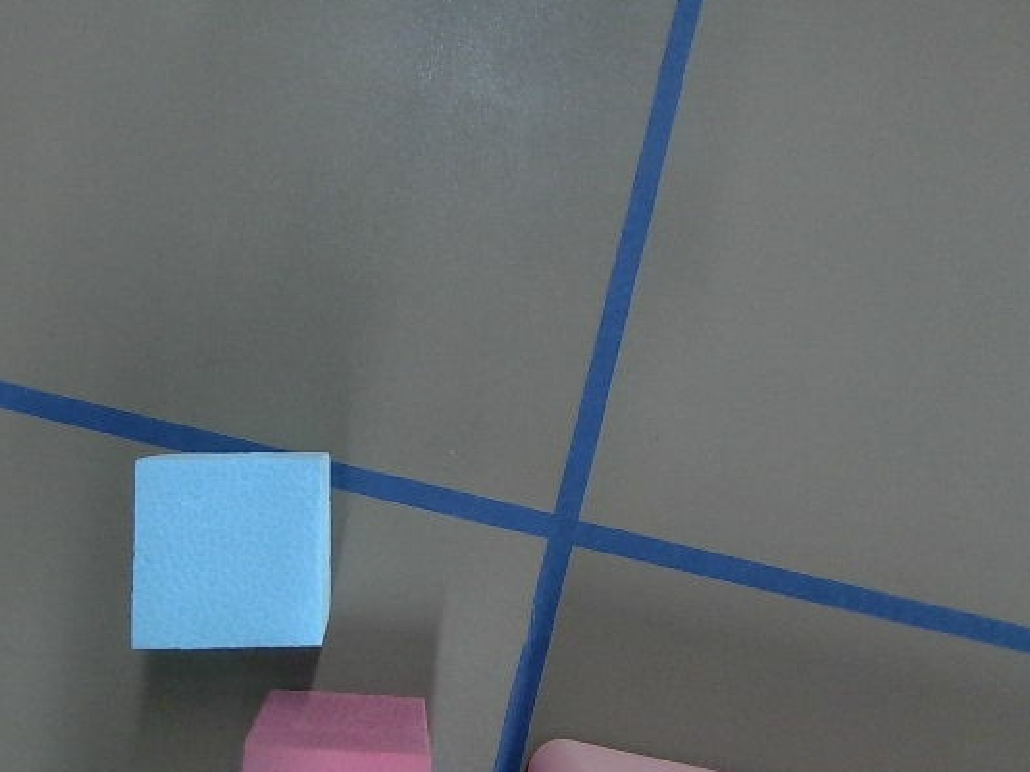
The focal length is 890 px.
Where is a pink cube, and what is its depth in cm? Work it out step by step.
Position in the image: (335, 761)
Endpoints: (243, 762), (430, 762)
Size in the image = 430 - 243 = 187 px
True size ≈ 5.9 cm
Depth = focal length × true size / size in the image = 890 × 5.9 / 187 = 28.1 cm
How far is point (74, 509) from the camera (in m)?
0.337
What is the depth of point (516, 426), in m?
0.348
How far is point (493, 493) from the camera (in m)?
0.346
